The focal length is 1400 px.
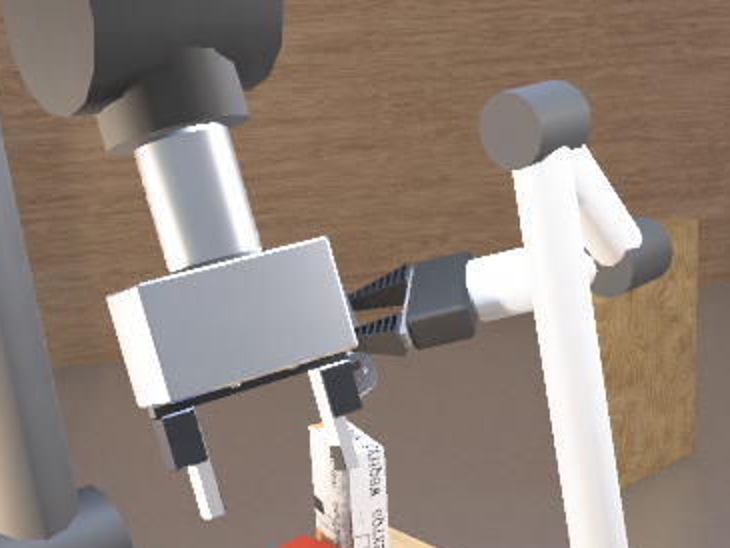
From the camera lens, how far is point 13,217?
3.438ft

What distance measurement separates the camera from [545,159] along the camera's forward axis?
101.7 centimetres

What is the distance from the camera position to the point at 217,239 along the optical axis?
750mm

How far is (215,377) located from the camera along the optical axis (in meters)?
0.737

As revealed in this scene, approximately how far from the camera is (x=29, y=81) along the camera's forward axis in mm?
775
